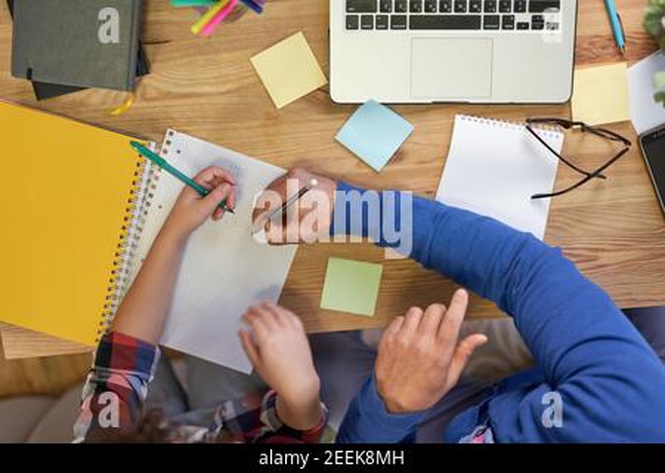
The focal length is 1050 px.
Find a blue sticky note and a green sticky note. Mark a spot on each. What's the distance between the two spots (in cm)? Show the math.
Blue sticky note: pixel (374, 133), depth: about 137.9 cm
Green sticky note: pixel (350, 287), depth: about 139.1 cm
Offset across the image: about 20.6 cm
Depth offset = 139.1 - 137.9 = 1.2 cm
Total distance = sqrt(offset across the image^2 + depth offset^2) = sqrt(20.6^2 + 1.2^2) = 20.6 cm
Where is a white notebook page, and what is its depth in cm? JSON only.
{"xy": [215, 254], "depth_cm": 138.8}
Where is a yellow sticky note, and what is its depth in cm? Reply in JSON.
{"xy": [288, 70], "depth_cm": 136.6}
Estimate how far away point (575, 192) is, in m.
1.396
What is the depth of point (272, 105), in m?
1.372
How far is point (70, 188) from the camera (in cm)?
136.9
